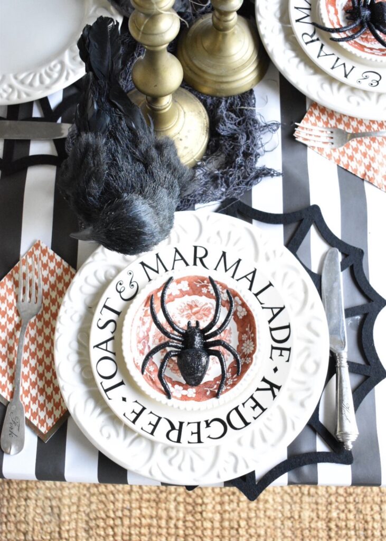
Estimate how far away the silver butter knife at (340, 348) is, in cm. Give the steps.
Edges: (328, 250), (348, 450)
Physical span across the line of sight ≈ 31.6 cm
Apparent span = √((348 − 328)² + (450 − 250)²) = 201 px
Focal length ≈ 500 px
Depth = focal length × physical span ÷ apparent span = 500 × 31.6 ÷ 201 = 78.6 cm
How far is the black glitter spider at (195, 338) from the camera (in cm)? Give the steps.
Edges: (170, 276), (170, 399)
Physical span across the line of sight ≈ 18.2 cm
Apparent span = 399 − 276 = 123 px
Depth = focal length × physical span ÷ apparent span = 500 × 18.2 ÷ 123 = 74.0 cm
